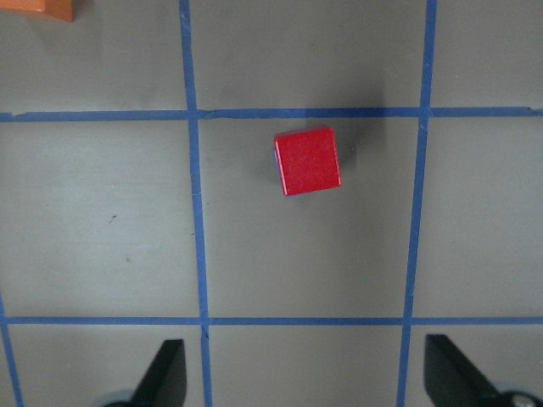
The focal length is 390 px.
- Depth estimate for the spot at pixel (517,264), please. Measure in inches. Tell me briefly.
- About 17.4 inches from the camera.
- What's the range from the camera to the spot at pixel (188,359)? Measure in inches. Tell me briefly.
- Depth: 18.9 inches.
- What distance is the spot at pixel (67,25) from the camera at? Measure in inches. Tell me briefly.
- Looks like 15.3 inches.
